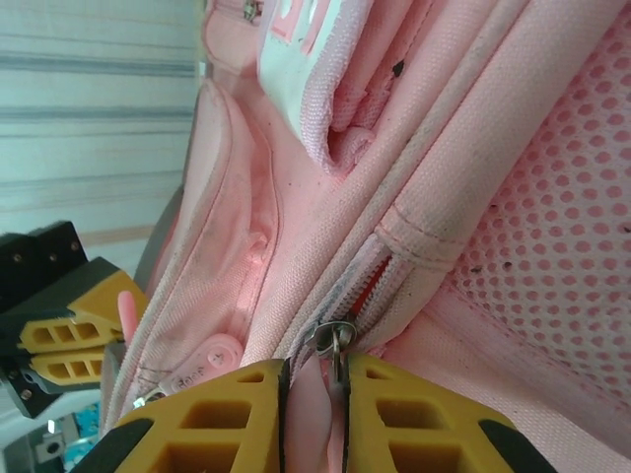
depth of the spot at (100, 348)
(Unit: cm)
18.6cm
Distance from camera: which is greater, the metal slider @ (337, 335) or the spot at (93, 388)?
the spot at (93, 388)
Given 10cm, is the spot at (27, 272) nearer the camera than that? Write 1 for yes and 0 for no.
0
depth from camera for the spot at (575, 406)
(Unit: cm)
9.6cm
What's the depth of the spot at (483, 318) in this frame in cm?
10.9cm
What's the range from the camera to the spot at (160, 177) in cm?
70.7cm
